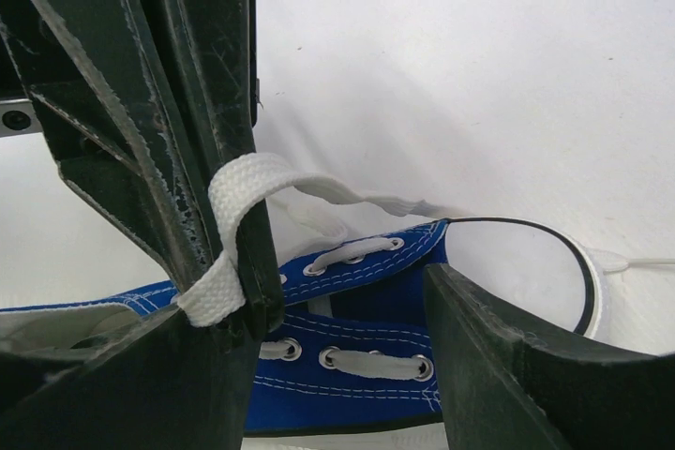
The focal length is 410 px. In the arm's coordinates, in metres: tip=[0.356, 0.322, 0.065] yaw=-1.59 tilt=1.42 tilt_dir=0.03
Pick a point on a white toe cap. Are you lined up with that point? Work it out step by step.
White toe cap: pixel (597, 281)
Where the gripper would land if lowered vertically: (343, 272)
Error right in the picture ≈ 0.099 m
Error up in the picture ≈ 0.008 m, after correcting for the viewing angle (in raw pixels, the point is below the landing spot)
Picture right, in the arm's axes = (cos(yaw), sin(yaw)) = (cos(-1.59), sin(-1.59)) = (-0.019, -1.000)
Picture up, in the arm's axes = (-sin(yaw), cos(yaw)) = (1.000, -0.019)
Move = error right × picture right + error up × picture up = 0.099 × (-0.019, -1.000) + 0.008 × (1.000, -0.019) = (0.006, -0.099) m
Target = tip + move = (0.356, 0.322) + (0.006, -0.099) = (0.362, 0.223) m
Length of the move = √(0.006² + (-0.099)²) = 0.099 m
Lined up (within 0.02 m)? 0.099 ≥ 0.02, so no
